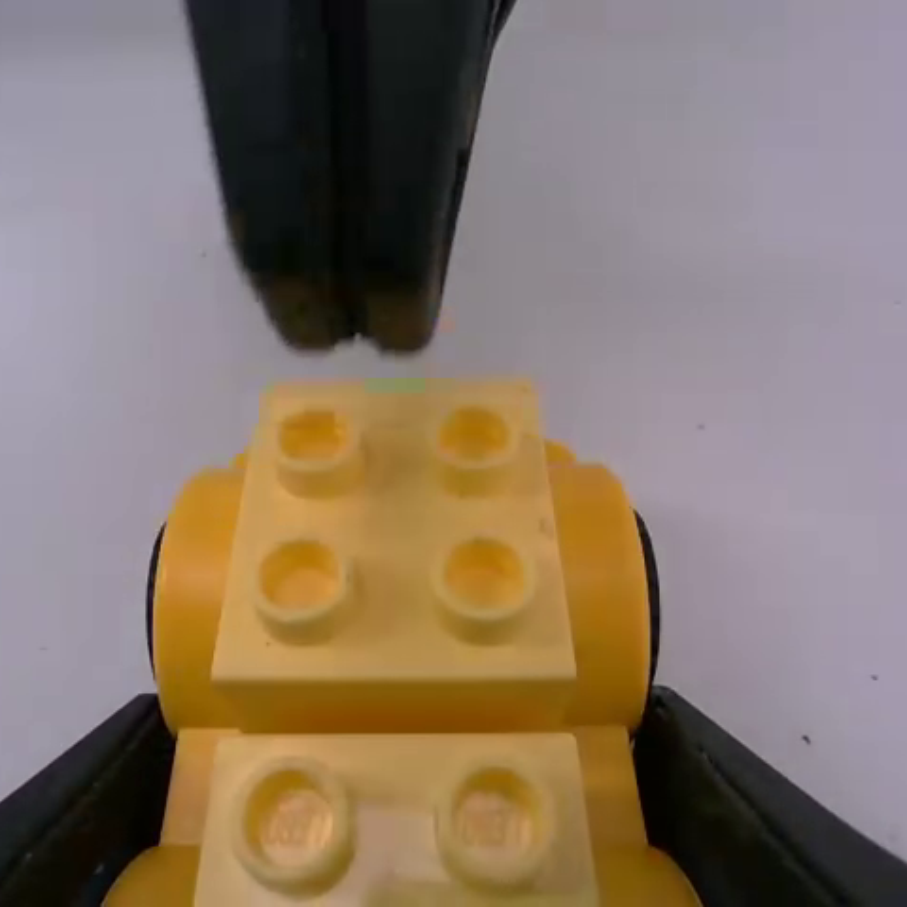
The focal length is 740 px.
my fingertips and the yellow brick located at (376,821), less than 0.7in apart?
no
